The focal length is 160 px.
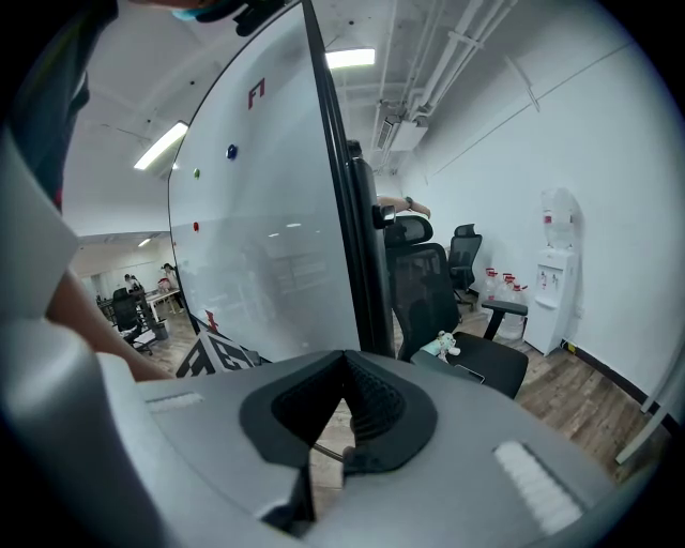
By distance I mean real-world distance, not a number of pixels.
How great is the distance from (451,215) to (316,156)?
300.6 centimetres

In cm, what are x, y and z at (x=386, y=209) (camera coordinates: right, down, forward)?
(4.2, -6.0, 14.6)

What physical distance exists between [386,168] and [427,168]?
1.325m

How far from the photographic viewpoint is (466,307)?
6.028ft

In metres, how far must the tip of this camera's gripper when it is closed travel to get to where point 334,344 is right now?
0.132

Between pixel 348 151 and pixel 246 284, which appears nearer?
pixel 348 151

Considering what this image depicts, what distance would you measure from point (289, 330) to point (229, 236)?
0.239 m

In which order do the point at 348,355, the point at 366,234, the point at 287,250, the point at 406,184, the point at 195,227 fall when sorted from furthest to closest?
the point at 406,184, the point at 195,227, the point at 287,250, the point at 366,234, the point at 348,355

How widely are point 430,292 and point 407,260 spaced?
234 mm

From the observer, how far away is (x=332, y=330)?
222 mm

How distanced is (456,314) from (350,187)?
1.082 meters

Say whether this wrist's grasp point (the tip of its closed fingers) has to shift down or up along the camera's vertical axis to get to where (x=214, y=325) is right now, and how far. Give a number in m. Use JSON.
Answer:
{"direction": "down", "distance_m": 0.167}

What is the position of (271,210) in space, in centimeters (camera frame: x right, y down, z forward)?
(-10.7, -9.3, 22.4)

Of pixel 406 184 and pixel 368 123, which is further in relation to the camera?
pixel 406 184

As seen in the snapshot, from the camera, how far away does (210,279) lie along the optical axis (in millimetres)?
431

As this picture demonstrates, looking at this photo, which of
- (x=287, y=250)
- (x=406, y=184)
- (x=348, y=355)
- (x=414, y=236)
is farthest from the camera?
(x=406, y=184)

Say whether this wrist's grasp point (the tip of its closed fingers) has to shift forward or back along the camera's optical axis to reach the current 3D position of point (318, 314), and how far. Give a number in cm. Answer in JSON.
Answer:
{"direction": "forward", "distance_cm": 11.9}

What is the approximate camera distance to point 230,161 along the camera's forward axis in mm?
252

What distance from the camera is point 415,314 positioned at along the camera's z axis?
790 millimetres

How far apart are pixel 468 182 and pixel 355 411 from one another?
2926 mm

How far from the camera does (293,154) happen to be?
0.593 ft

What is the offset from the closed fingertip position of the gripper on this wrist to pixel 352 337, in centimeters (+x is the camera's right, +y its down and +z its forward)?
(2.1, 3.6, 10.1)

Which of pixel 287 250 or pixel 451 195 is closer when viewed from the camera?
pixel 287 250

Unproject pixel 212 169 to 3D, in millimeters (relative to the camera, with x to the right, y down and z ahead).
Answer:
(-322, -253, 297)

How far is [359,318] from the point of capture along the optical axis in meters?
0.180

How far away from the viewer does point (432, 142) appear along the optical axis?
7.886 feet

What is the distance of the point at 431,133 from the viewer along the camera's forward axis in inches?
92.80
